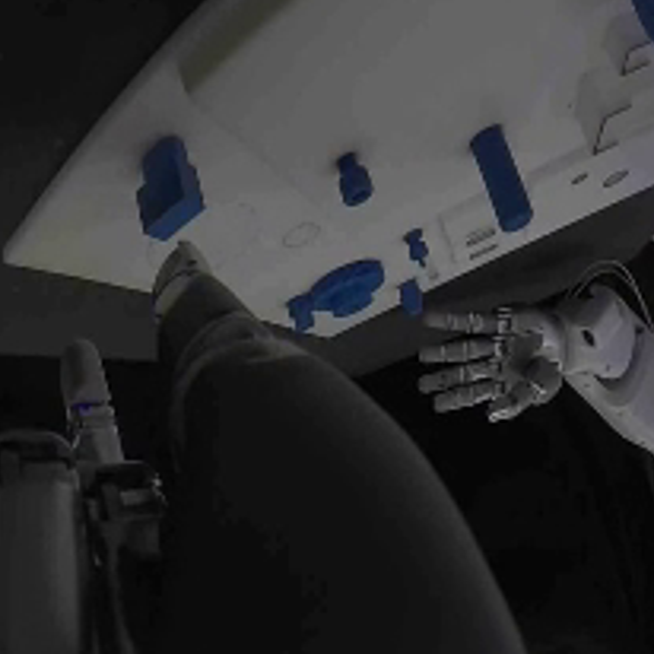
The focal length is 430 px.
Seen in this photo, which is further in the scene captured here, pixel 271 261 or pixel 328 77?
pixel 271 261

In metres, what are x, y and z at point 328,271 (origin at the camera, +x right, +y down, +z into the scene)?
(0.002, -0.033, 0.326)

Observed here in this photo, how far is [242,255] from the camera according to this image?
0.836ft

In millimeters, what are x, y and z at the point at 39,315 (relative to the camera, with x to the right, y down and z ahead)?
(-170, -11, 216)

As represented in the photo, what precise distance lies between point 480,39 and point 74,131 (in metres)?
0.15

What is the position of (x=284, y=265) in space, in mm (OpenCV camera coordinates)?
(-28, -33, 287)

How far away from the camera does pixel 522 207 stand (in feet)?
0.62

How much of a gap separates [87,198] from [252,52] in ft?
0.29

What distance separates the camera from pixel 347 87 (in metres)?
0.14

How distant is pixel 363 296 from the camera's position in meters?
0.35

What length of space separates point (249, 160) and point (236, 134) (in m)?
0.04

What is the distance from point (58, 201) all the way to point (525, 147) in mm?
256

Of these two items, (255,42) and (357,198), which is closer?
(255,42)

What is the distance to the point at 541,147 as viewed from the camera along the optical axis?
0.852 ft

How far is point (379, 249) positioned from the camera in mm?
324

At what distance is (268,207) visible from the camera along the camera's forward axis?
21.9 cm

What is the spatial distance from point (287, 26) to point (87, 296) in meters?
0.18

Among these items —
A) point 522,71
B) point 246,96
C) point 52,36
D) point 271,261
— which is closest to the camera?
point 52,36

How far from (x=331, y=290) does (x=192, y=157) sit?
183mm

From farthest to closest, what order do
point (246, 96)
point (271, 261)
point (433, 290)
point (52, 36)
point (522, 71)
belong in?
1. point (433, 290)
2. point (271, 261)
3. point (522, 71)
4. point (246, 96)
5. point (52, 36)

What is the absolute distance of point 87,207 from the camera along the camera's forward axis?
159 mm

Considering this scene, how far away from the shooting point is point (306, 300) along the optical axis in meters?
0.35
